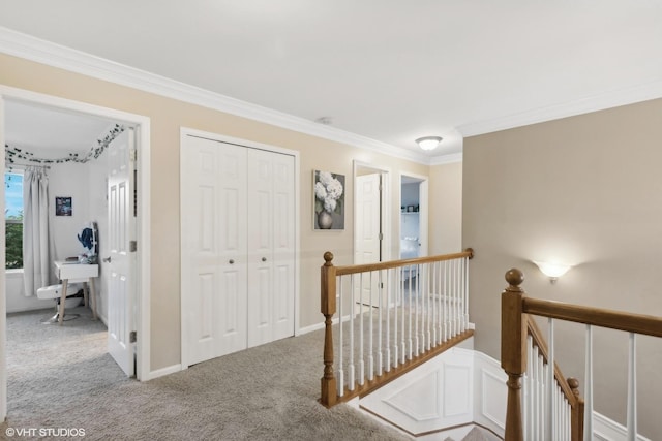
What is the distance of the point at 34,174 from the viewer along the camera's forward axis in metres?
4.73

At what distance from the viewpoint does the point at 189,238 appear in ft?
8.96

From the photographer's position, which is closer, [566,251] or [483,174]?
[566,251]

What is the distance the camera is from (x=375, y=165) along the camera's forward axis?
4465 millimetres

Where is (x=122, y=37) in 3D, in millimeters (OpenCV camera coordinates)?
(-1307, -1148, 2000)

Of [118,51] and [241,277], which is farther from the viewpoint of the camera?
[241,277]

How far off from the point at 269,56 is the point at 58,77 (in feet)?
4.62

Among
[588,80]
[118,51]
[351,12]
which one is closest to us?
[351,12]

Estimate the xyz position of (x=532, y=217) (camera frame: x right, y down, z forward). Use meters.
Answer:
(2.11, -0.03, 3.34)

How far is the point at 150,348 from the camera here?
98.7 inches

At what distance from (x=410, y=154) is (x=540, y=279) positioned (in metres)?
2.53

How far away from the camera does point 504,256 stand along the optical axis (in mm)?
3529

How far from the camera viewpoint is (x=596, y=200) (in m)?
2.94

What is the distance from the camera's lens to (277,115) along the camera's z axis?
330 cm

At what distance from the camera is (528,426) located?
5.85 feet

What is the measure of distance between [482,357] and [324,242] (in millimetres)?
2229

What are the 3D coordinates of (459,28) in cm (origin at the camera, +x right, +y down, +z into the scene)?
(77, -115, 190)

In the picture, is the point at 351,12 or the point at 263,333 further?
the point at 263,333

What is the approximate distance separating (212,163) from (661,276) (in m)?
3.88

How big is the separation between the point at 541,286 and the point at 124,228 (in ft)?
13.0

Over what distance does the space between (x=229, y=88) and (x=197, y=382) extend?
94.6 inches

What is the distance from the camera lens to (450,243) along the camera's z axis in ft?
17.1

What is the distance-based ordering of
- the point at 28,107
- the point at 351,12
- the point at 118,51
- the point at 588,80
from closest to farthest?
the point at 351,12 < the point at 118,51 < the point at 588,80 < the point at 28,107
